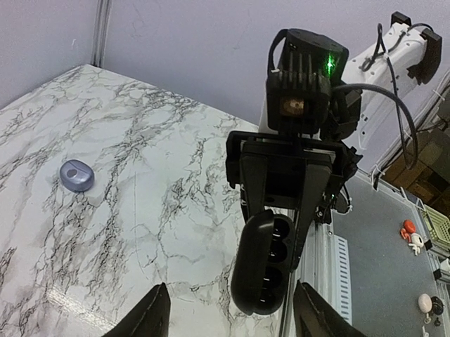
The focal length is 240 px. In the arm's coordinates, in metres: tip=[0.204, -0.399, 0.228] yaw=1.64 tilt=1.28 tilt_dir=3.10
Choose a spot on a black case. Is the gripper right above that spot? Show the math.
Black case: at (264, 263)
Spot straight below the gripper: below the picture
Gap right in the picture ~ 0.025 m
Gap up in the picture ~ 0.027 m
Picture right, in the arm's axes = (cos(yaw), sin(yaw)) = (cos(1.64), sin(1.64)) = (-0.069, 0.998)
Picture up, in the arm's axes = (-sin(yaw), cos(yaw)) = (-0.998, -0.069)
Move = gap right * picture right + gap up * picture up = 0.025 * (-0.069, 0.998) + 0.027 * (-0.998, -0.069) = (-0.029, 0.023) m
New position = tip + move = (0.204, -0.399) + (-0.029, 0.023) = (0.175, -0.376) m
Distance to move = sqrt((-0.029)**2 + 0.023**2) = 0.037 m
Lined up (within 0.02 m)? 0.037 >= 0.02, so no
